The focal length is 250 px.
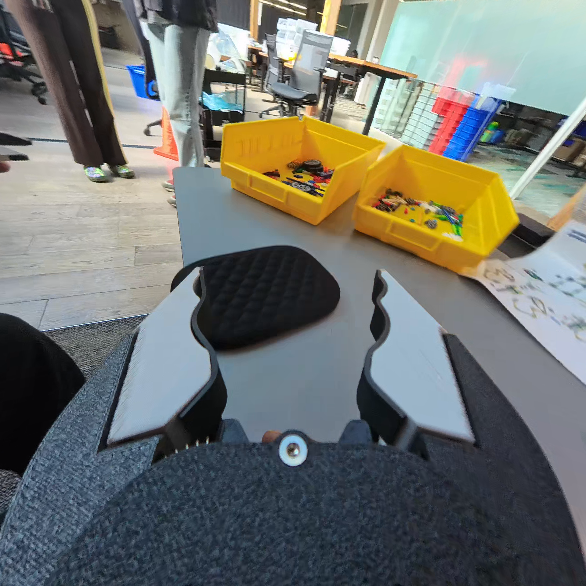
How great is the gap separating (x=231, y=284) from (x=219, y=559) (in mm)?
238

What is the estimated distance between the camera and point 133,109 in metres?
3.101

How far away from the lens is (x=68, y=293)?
1038 mm

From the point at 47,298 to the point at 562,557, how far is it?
142.5cm

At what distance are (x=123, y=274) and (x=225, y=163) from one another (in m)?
1.014

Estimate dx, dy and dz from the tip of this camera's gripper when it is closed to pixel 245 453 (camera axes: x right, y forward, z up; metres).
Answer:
(-0.010, -0.102, -0.048)

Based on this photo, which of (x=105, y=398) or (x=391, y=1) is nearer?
(x=105, y=398)

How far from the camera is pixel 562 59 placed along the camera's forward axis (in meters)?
2.727

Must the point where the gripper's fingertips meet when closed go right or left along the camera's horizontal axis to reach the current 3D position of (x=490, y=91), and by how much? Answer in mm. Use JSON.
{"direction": "right", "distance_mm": 2737}

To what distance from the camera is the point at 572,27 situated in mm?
2629

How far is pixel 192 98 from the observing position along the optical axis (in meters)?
1.341

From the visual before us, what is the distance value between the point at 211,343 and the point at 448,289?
33.9 cm

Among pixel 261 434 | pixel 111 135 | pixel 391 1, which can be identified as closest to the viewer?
pixel 261 434

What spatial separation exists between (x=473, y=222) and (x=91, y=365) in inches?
46.27

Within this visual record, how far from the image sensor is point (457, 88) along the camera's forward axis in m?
3.779

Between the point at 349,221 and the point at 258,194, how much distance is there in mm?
178

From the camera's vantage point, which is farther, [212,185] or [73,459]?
[212,185]

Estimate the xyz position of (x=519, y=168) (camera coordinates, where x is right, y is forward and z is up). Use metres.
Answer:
(4.142, 4.488, 2.270)

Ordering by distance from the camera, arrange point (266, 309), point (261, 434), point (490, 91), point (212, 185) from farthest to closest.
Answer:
1. point (490, 91)
2. point (212, 185)
3. point (266, 309)
4. point (261, 434)

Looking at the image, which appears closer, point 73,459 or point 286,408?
point 73,459

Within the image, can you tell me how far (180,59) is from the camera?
3.970 ft

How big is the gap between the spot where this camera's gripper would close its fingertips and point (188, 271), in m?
0.167

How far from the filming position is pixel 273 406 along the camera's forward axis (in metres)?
0.202

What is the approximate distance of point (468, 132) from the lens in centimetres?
396.3

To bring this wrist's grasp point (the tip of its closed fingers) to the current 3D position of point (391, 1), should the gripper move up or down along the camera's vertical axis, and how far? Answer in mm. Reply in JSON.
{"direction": "up", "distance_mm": 5870}

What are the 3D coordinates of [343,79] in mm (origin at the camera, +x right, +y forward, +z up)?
(712, 3447, 2989)

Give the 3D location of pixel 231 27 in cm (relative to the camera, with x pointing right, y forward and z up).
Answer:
(-49.9, 199.5, 215.3)
